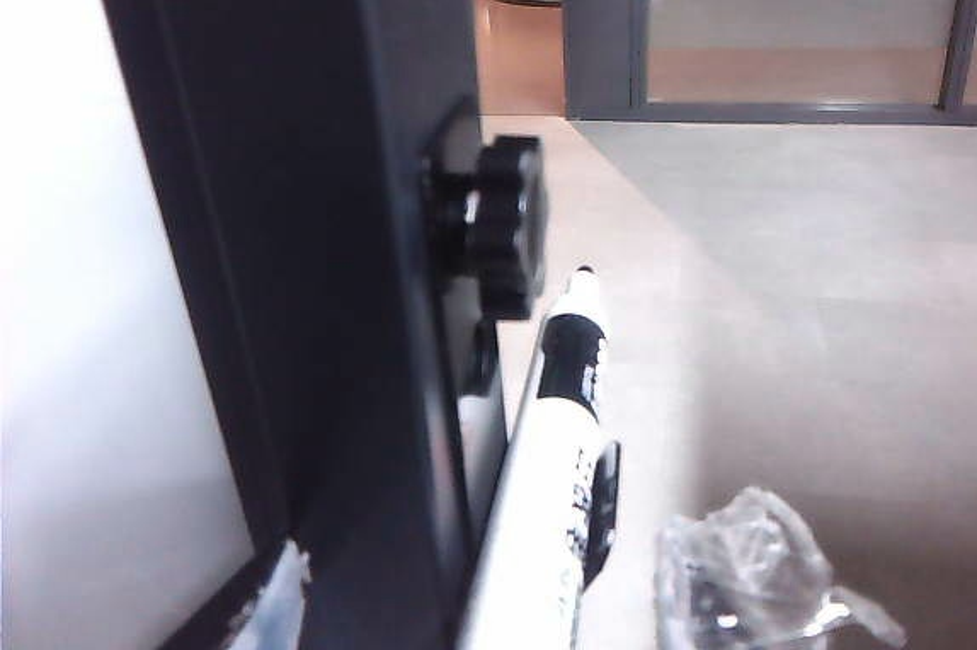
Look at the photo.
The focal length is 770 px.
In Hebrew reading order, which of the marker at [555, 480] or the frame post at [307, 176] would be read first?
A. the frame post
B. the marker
B. the marker
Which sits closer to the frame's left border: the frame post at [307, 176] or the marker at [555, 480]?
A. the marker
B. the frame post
B. the frame post
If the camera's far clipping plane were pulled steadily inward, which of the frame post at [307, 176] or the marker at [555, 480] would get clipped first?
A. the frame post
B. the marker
B. the marker
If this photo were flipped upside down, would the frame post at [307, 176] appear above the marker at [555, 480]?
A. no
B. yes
A. no
